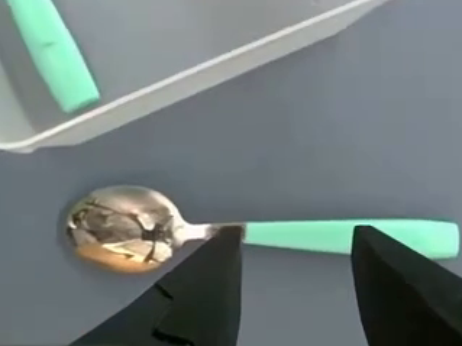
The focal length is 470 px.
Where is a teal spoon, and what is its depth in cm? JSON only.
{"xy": [254, 229], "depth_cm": 22.5}
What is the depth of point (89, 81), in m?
0.208
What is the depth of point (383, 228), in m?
0.233
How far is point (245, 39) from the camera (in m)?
0.236
